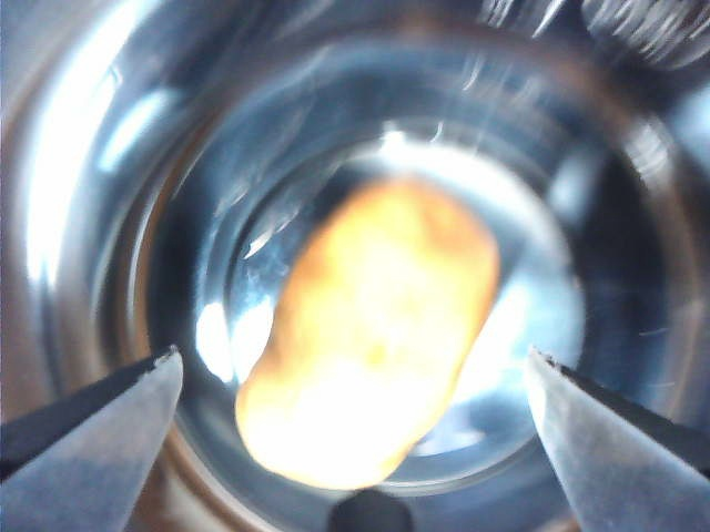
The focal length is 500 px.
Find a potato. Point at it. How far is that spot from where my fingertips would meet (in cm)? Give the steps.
Where the fingertips would meet: pixel (363, 360), depth ~ 13.4 cm
Potato: pixel (383, 307), depth ~ 11.8 cm
Ahead = object depth - fingertip depth = 11.8 - 13.4 = -1.6 cm
Right of the fingertips ~ 0.5 cm
Down from the fingertips ~ -1.6 cm
Distance = sqrt(ahead**2 + right**2 + down**2) = sqrt((-1.6)**2 + 0.5**2 + (-1.6)**2) = 2.3 cm
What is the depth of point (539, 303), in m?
0.190
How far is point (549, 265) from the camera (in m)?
0.189
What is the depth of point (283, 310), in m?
0.126
